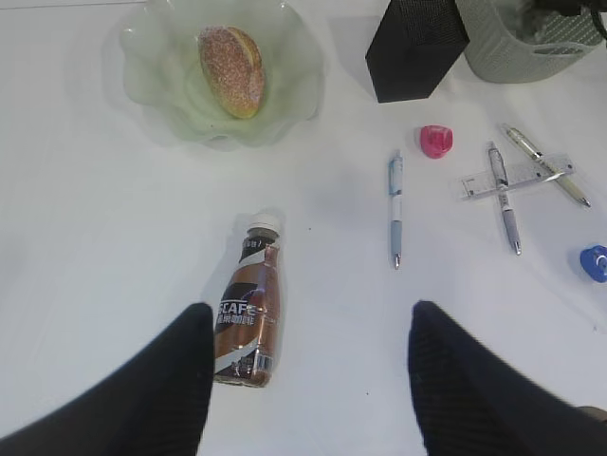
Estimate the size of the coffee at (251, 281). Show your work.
Physical size ~ 15.1 cm
Edge pixels: (241, 385), (258, 224)
Size in pixels = sqrt((258 - 241)**2 + (385 - 224)**2) = 162 px
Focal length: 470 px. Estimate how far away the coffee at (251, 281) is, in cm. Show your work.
Distance = focal length * physical size / size in pixels = 470 * 15.1 / 162 = 43.8 cm
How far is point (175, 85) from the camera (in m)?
0.546
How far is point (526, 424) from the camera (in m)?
0.068
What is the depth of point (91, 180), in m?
0.493
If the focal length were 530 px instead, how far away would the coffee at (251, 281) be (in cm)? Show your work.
Distance = focal length * physical size / size in pixels = 530 * 15.1 / 162 = 49.4 cm
